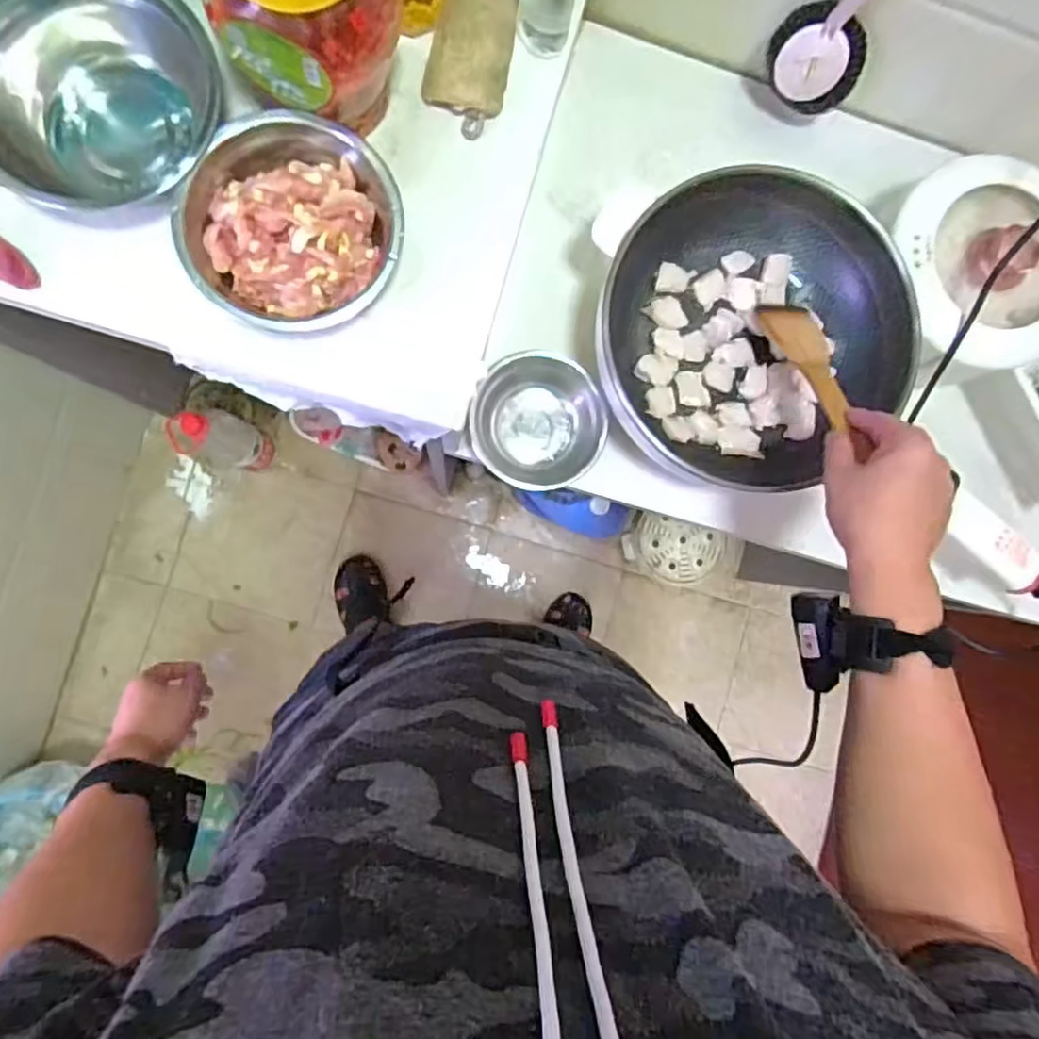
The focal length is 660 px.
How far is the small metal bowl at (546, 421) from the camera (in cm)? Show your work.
Edge pixels: (468, 421), (608, 421)
True size ≈ 13.5 cm
Size in the image = 608 − 468 = 140 px
Depth = focal length × true size / size in the image = 660 × 13.5 / 140 = 63.6 cm
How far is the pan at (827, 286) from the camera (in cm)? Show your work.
Edge pixels: (595, 327), (920, 329)
True size ≈ 28.7 cm
Size in the image = √((920 − 595)² + (329 − 327)²) = 325 px
Depth = focal length × true size / size in the image = 660 × 28.7 / 325 = 58.3 cm
